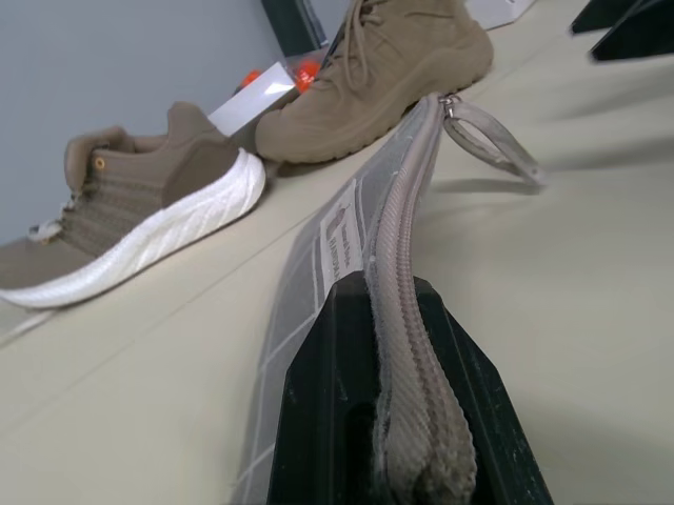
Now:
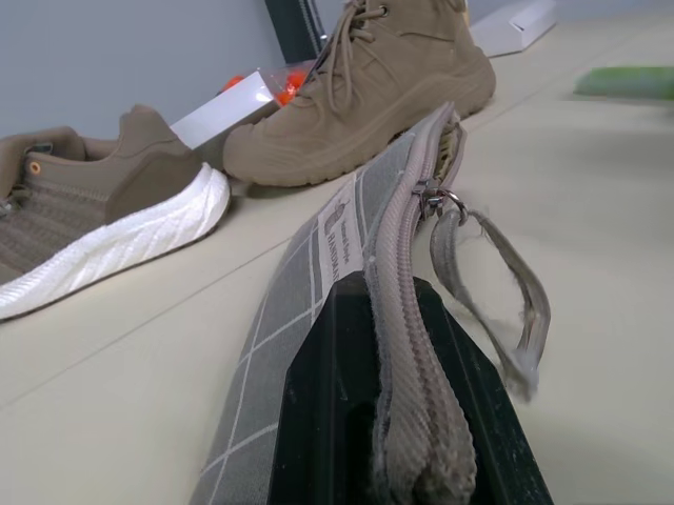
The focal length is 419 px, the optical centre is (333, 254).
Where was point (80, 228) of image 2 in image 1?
[142, 214]
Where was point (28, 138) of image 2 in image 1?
[93, 137]
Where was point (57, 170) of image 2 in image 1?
[118, 164]
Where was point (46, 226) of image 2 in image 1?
[113, 214]
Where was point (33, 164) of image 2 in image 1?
[98, 160]
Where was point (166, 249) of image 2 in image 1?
[216, 227]
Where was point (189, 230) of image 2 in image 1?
[235, 208]
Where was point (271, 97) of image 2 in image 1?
[292, 84]
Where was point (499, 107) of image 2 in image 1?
[499, 74]
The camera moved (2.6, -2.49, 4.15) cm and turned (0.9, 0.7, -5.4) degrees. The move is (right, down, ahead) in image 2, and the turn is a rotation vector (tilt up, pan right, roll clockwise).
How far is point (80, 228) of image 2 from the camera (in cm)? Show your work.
Same point in image 1: (142, 214)
Lens distortion: small
Corrected for the turn = (142, 214) rotated by (-0.9, -0.7, 5.4) degrees = (140, 202)
Shift in x = 140 − 80 = 60 px
Pixels from centre = 140 − 333 = -193 px
Depth = (focal length × move right − pixels from centre × move ahead) / shift = (419 × 2.6 − (-193) × 4.15) / 60 = (1089.4 − (-800.95)) / 60 = 1890.35 / 60 = 31.5 cm
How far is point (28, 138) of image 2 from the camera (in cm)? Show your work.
Same point in image 1: (93, 137)
Lens distortion: small
Corrected for the turn = (93, 137) rotated by (-0.9, -0.7, 5.4) degrees = (99, 121)
Shift in x = 99 − 28 = 71 px
Pixels from centre = 99 − 333 = -234 px
Depth = (focal length × move right − pixels from centre × move ahead) / shift = (419 × 2.6 − (-234) × 4.15) / 71 = (1089.4 − (-971.1)) / 71 = 2060.5 / 71 = 29.0 cm
